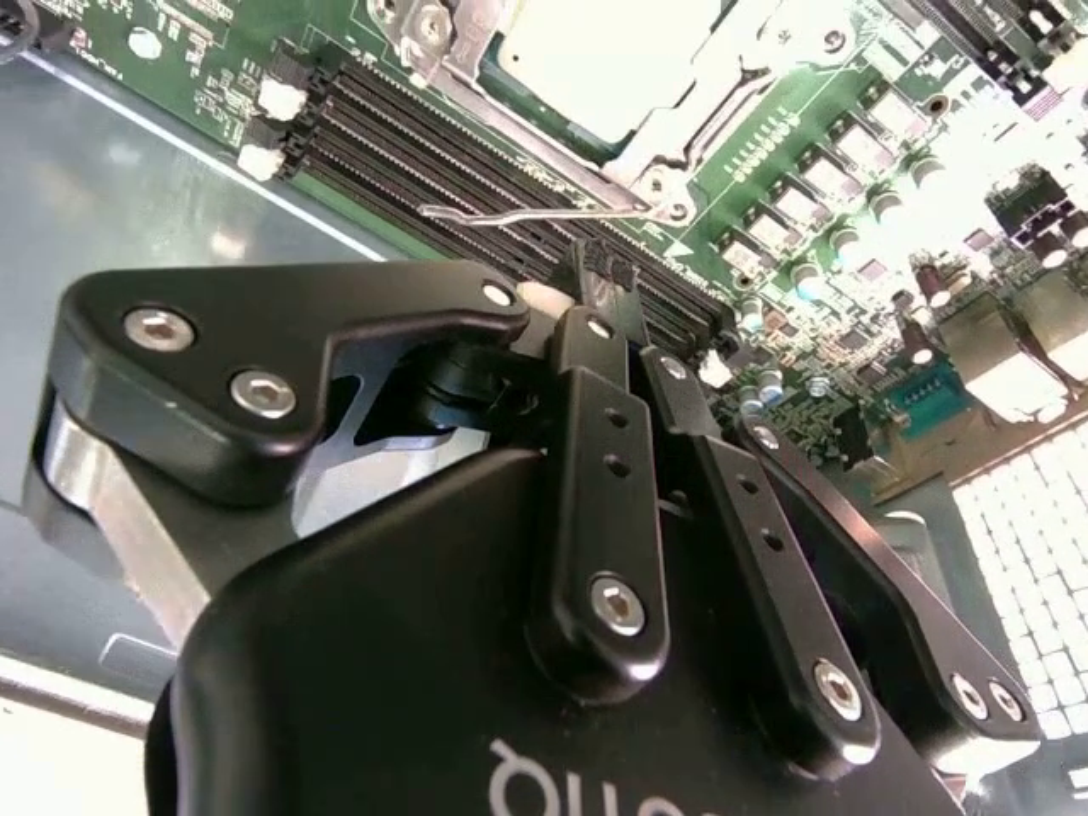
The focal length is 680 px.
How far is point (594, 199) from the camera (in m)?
0.199
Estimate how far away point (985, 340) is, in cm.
19.6
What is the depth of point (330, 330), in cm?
8.9
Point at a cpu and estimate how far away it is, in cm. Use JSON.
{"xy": [621, 51], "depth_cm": 16.3}
